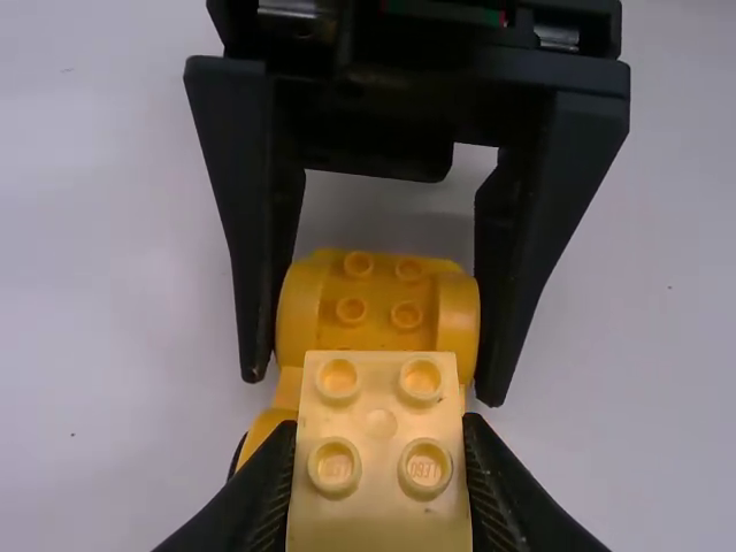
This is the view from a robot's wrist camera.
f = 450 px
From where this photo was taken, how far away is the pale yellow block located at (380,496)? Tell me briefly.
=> 7.9cm.
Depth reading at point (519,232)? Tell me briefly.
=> Looks like 11.0cm.
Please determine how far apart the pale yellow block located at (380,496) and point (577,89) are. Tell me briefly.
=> Roughly 9.6cm.
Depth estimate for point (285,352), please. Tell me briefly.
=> Around 12.0cm.
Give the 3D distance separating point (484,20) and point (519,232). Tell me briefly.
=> Estimated: 5.0cm.
